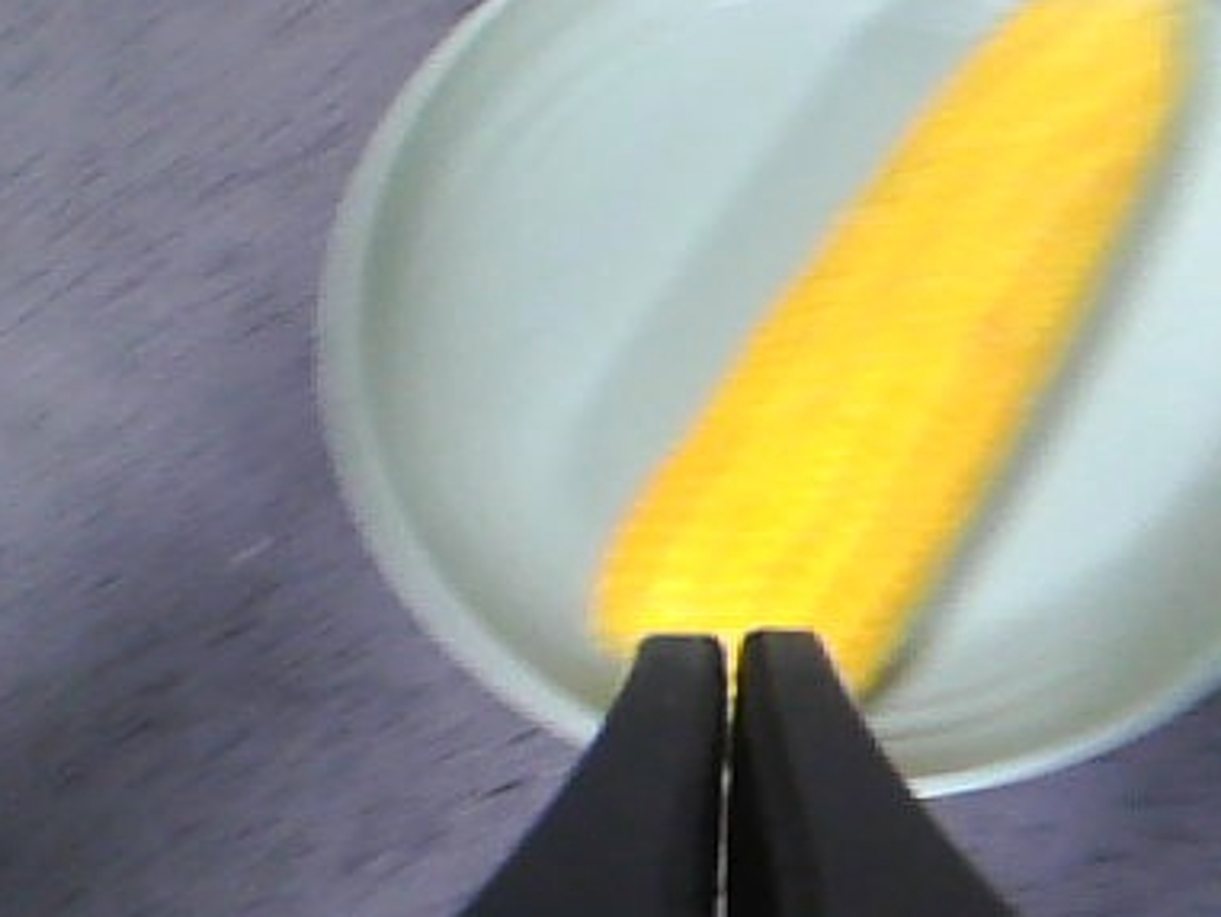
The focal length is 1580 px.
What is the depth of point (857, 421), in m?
0.261
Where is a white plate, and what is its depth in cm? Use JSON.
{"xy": [613, 165], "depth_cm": 33.2}
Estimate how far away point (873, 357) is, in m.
0.266
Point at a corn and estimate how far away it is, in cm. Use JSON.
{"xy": [818, 498], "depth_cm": 25.6}
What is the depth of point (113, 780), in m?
0.285
